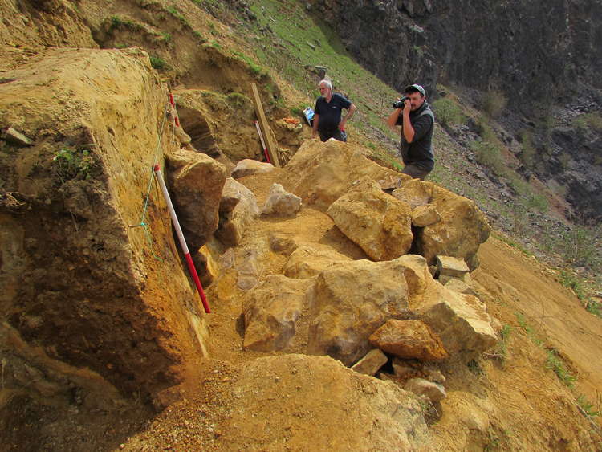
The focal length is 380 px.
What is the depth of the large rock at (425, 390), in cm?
277.5
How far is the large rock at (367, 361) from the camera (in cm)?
290.4
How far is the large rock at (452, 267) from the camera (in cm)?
444.1
